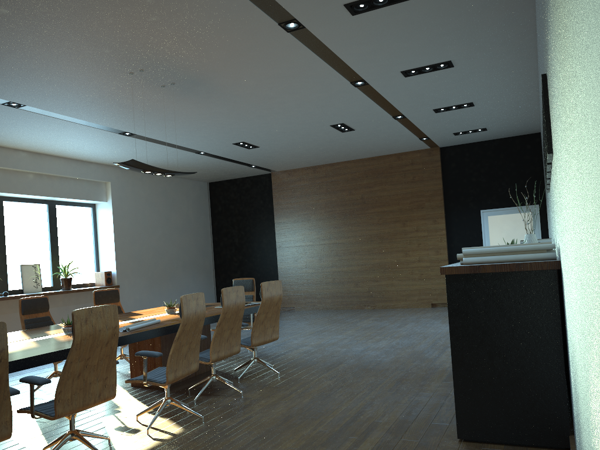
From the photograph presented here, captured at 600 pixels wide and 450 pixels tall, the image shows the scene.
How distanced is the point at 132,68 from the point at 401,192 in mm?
7733

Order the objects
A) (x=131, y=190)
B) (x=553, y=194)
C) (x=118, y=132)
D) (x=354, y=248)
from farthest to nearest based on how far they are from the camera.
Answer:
(x=354, y=248)
(x=131, y=190)
(x=118, y=132)
(x=553, y=194)

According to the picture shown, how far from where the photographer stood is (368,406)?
4644mm

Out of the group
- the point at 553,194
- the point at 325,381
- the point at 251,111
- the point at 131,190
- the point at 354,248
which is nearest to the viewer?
the point at 553,194

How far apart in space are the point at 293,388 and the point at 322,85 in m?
4.08

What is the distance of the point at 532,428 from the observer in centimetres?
344

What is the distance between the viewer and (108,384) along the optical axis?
3919 mm

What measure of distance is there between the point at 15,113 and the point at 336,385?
591cm

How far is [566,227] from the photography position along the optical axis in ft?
6.85

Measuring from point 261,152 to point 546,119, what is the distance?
8.58 metres

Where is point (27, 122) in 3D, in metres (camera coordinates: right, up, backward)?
(-4.15, 1.92, -7.91)

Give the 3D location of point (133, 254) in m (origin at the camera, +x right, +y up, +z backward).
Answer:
(-3.85, -0.13, -12.00)

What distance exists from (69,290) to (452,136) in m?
8.46

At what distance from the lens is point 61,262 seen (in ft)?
35.5

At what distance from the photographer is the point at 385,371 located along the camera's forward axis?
595 centimetres

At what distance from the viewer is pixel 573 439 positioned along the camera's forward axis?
129 inches

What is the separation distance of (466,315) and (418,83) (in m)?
4.69

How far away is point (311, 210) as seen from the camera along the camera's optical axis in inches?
527

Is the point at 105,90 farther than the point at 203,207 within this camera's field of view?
No

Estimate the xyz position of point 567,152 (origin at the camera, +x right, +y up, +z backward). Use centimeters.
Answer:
(82, 30, -158)

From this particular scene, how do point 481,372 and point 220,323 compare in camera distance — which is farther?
point 220,323

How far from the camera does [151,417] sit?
15.7 feet

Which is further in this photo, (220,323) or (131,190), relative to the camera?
(131,190)
